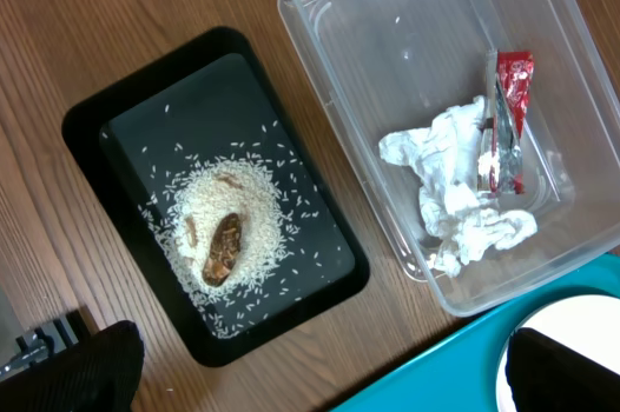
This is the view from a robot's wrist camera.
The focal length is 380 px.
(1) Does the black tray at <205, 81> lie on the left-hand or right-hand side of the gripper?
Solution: left
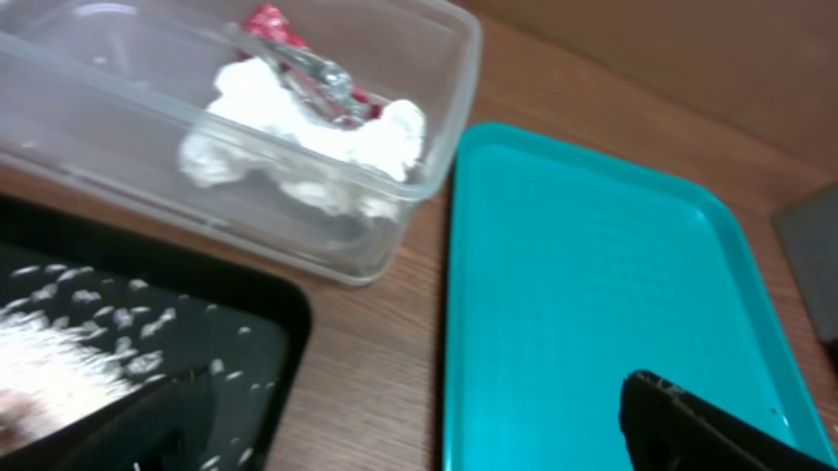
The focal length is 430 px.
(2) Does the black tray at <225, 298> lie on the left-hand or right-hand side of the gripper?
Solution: left
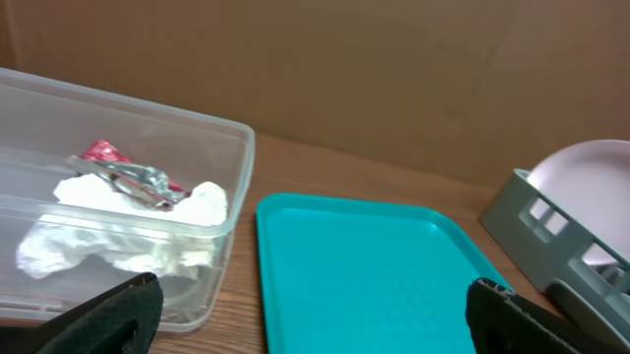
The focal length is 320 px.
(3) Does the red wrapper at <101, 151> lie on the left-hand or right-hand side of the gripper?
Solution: left
